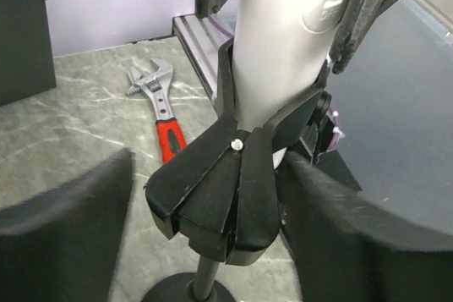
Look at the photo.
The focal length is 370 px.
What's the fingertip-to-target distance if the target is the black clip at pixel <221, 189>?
41 mm

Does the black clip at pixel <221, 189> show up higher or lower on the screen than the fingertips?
lower

